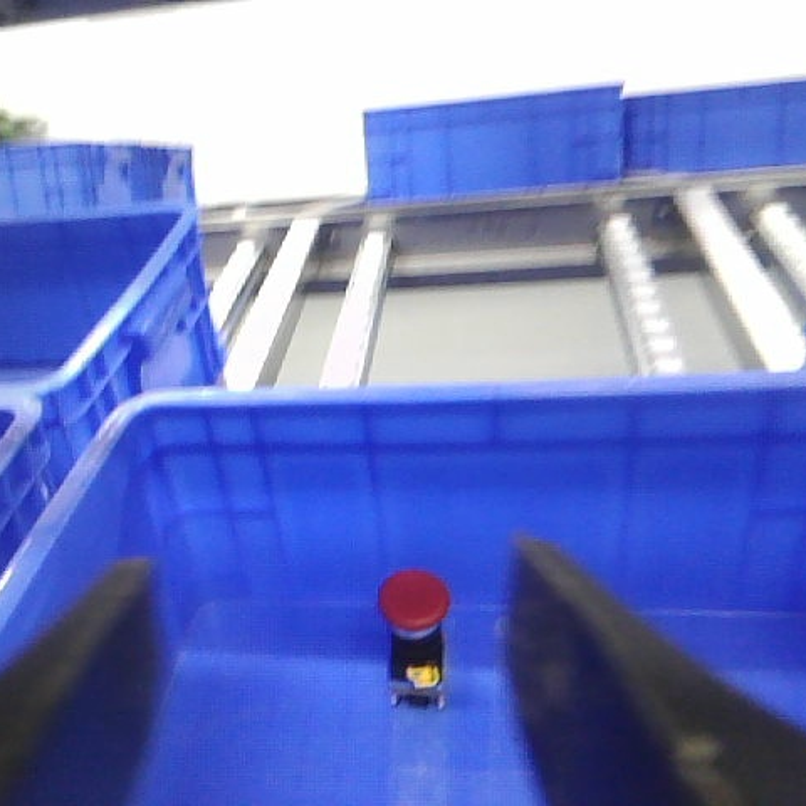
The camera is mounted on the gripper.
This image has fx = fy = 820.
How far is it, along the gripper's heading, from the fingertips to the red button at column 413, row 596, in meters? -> 0.264 meters
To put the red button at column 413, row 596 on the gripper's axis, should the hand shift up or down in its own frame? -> down
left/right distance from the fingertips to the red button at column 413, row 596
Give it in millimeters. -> right: 49 millimeters
